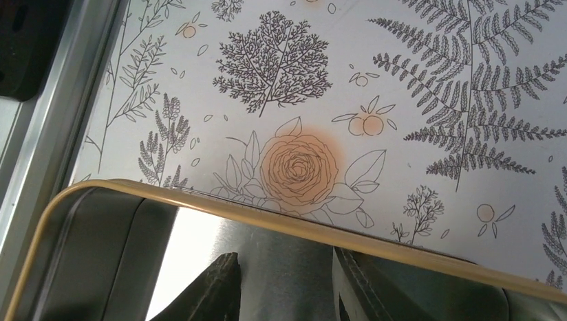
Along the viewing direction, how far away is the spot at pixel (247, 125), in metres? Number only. 0.156
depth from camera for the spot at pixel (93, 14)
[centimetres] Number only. 17.3
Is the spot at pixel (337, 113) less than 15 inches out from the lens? Yes
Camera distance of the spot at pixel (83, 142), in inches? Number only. 6.5
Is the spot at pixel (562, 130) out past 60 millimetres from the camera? Yes
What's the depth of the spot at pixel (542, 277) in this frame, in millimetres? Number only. 131
